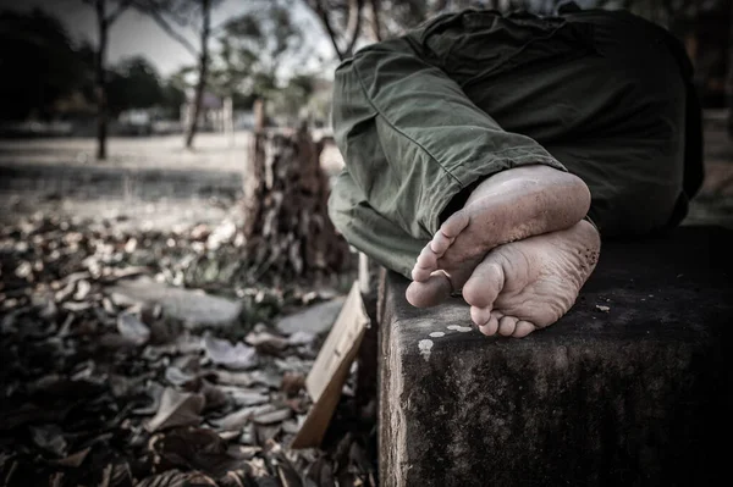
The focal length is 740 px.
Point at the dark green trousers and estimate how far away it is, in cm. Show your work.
Pixel: (512, 120)
Endpoints: (336, 142), (695, 101)
Size in the image = √((695 - 336)² + (142 - 101)²) = 361 px
Actual size ≈ 58.2 cm
Depth = focal length × actual size / size in the image = 740 × 58.2 / 361 = 119.3 cm
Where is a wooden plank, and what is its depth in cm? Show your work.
Pixel: (332, 369)
Endpoints: (304, 447), (358, 283)
Size in the image = √((358 - 304)² + (447 - 283)²) = 173 px
Actual size ≈ 28.9 cm
Depth = focal length × actual size / size in the image = 740 × 28.9 / 173 = 123.6 cm
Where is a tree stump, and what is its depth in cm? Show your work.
Pixel: (288, 210)
Endpoints: (277, 133), (298, 276)
Size in the image = √((298 - 277)² + (276 - 133)²) = 145 px
Actual size ≈ 42.8 cm
Depth = focal length × actual size / size in the image = 740 × 42.8 / 145 = 218.4 cm
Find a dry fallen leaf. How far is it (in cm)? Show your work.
Pixel: (177, 410)
Endpoints: (145, 424), (204, 399)
Size in the image = √((204 - 145)² + (424 - 399)²) = 64 px
Actual size ≈ 11.2 cm
Depth = focal length × actual size / size in the image = 740 × 11.2 / 64 = 129.5 cm
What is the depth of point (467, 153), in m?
0.95
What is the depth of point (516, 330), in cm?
88.5
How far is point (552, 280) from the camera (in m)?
0.91
